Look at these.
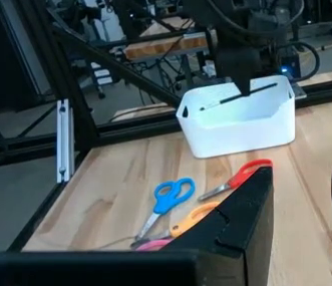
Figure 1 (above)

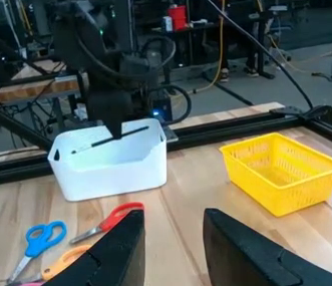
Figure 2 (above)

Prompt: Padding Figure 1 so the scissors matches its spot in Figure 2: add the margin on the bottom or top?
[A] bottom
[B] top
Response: [B] top

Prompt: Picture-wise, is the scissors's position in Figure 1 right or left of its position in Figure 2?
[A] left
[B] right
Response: [B] right

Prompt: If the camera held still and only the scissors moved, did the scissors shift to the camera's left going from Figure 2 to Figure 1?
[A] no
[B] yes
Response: [A] no

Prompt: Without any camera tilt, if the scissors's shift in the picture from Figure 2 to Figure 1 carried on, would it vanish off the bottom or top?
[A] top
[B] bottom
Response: [A] top

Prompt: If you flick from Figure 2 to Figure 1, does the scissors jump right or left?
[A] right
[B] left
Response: [A] right

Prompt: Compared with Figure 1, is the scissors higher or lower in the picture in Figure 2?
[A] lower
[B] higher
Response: [A] lower

